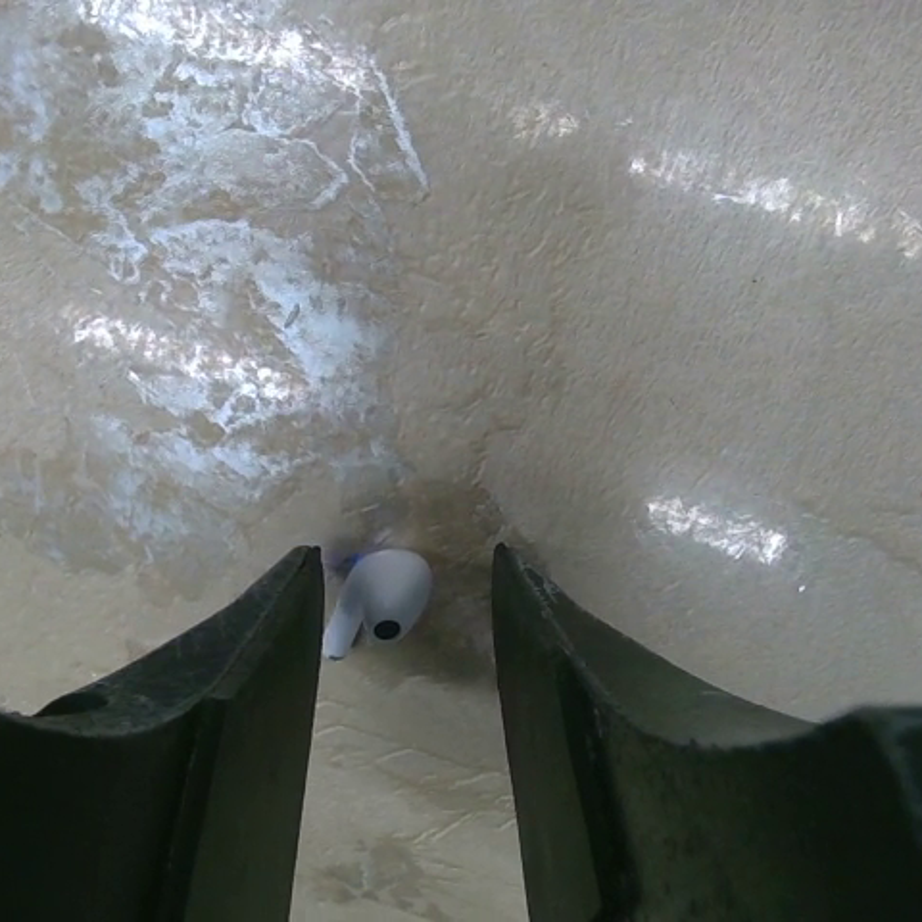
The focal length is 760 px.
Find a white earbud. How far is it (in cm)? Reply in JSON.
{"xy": [387, 590], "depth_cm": 15.3}
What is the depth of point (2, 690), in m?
0.184
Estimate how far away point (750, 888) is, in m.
0.042
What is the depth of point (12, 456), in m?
0.162
